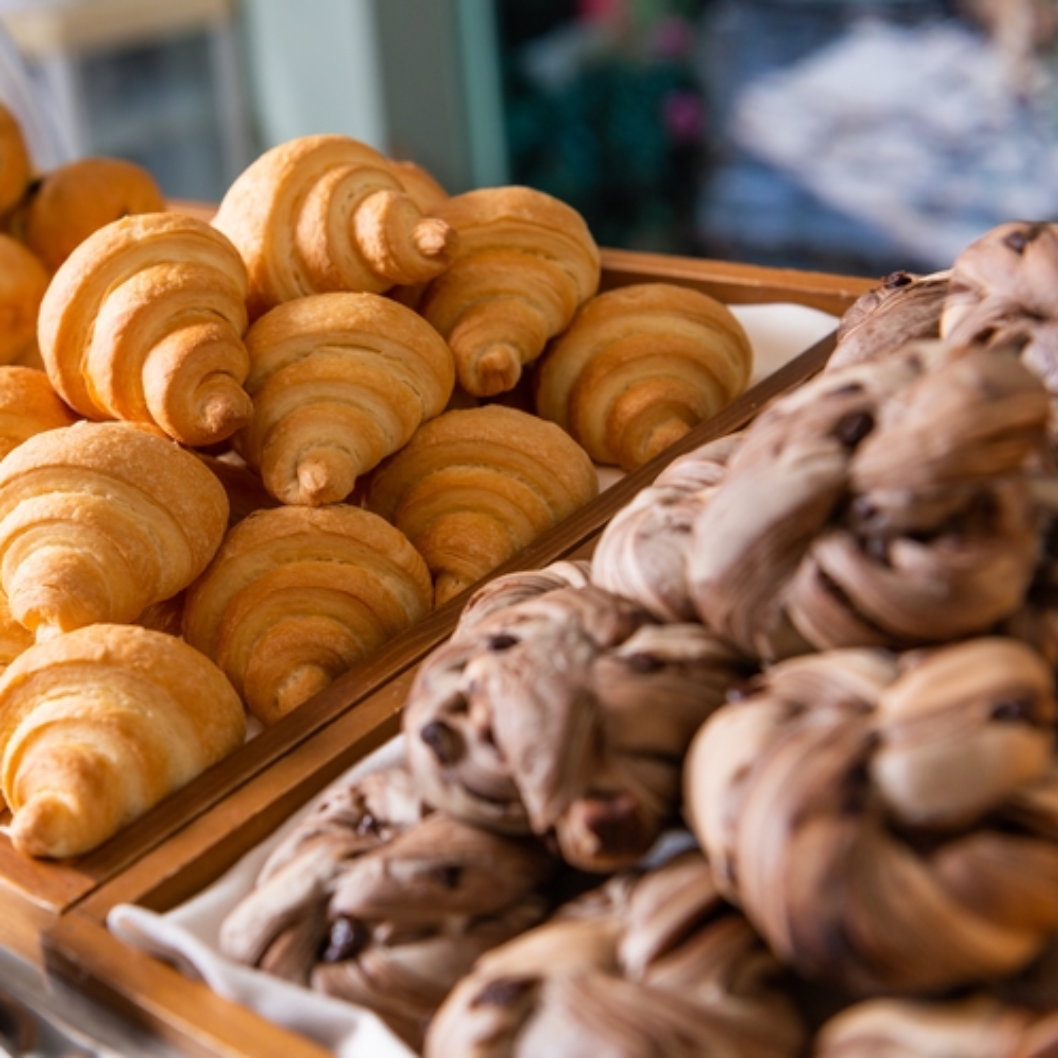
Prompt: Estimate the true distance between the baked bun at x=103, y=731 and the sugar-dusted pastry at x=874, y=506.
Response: 9.1 inches

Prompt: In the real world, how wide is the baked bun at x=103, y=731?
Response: 2.7 inches

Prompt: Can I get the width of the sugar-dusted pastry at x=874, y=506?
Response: 3.6 inches

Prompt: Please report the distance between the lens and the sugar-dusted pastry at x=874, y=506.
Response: 19.3 inches

